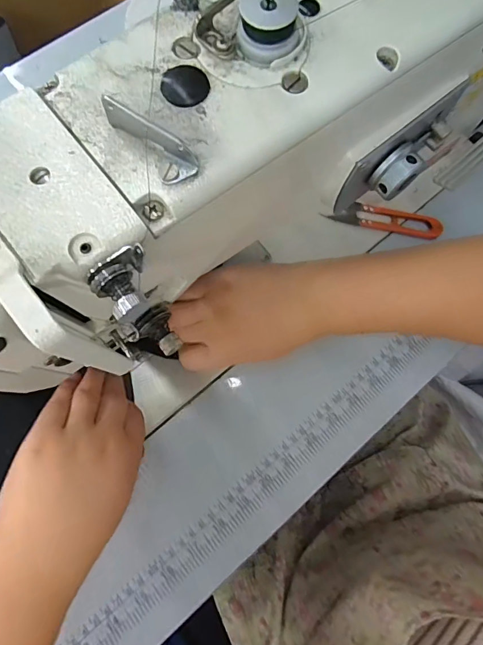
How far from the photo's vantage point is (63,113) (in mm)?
175

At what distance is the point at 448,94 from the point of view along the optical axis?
0.248m

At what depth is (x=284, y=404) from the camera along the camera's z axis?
37.2 cm

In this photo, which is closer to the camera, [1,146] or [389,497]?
[1,146]

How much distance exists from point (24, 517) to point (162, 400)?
14.0cm

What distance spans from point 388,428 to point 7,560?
42.4 centimetres

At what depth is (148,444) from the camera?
368mm

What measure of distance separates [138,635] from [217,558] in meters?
0.078

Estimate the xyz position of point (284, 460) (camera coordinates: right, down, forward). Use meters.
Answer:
(0.038, 0.116, 0.364)

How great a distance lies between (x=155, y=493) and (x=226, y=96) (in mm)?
309

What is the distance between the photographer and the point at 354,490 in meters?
0.528

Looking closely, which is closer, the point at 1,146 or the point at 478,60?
the point at 1,146

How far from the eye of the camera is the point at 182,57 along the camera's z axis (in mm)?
180

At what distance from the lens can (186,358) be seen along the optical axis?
13.37 inches

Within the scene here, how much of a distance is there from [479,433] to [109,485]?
2.635 feet

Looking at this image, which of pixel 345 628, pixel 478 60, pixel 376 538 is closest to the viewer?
pixel 478 60

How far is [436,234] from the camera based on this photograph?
39.2 centimetres

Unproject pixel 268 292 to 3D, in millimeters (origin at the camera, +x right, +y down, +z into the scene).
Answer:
(21, -24, 306)

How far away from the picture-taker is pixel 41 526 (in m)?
0.251

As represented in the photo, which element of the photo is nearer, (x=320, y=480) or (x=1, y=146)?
(x=1, y=146)

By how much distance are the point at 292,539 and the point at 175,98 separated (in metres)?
0.485

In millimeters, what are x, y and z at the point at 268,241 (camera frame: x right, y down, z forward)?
(27, -79, 397)

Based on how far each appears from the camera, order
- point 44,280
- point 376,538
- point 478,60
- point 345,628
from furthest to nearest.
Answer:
point 376,538, point 345,628, point 478,60, point 44,280
